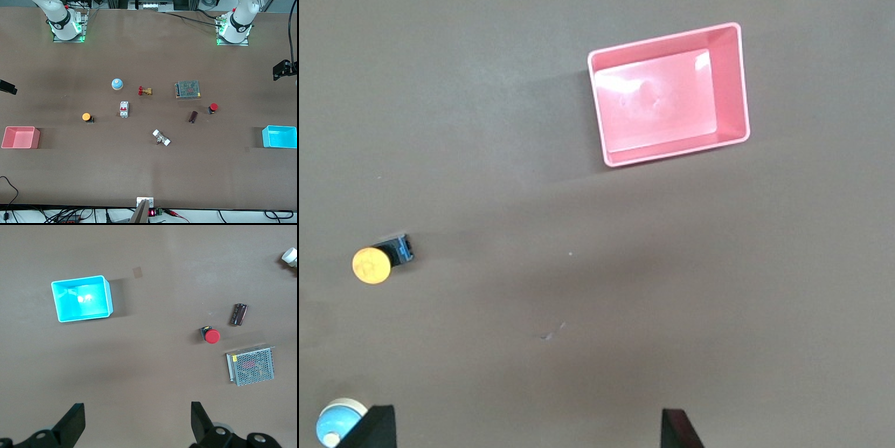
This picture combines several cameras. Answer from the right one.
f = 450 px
Tell me the sideways distance I'd have to cover to line up with the empty salmon-pink box at (667, 94). I need it in centimeters.
Answer: 13.0 centimetres to the right
distance left right from fingers to the yellow button at (371, 264)? I need it in centimeters.
Answer: 18.4 centimetres to the left
Estimate how much forward motion is left before the fingertips draw level with the empty salmon-pink box at (667, 94). I need it in centimeters.
Answer: 35.6 centimetres
Moving forward 53 centimetres along where it's aimed, does the hand stay short of the yellow button at (371, 264)?
Answer: No
